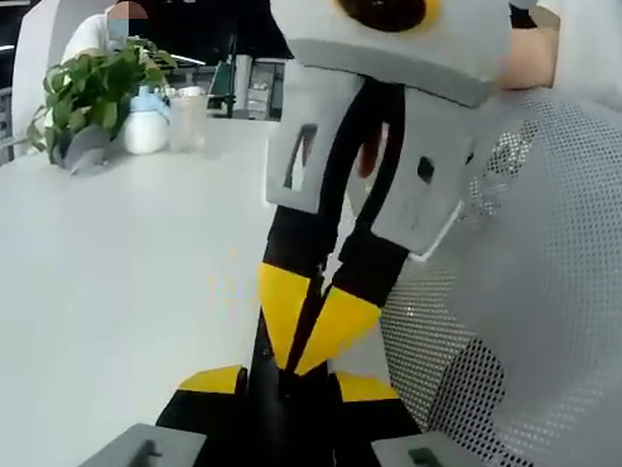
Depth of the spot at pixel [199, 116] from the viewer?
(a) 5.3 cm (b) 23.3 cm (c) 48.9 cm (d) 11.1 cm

c

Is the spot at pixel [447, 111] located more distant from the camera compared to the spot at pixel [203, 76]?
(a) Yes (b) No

b

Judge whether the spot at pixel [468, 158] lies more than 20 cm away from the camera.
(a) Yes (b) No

b

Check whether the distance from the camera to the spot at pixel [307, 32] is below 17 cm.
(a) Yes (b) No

a

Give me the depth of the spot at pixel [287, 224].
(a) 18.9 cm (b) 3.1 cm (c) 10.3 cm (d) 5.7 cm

c

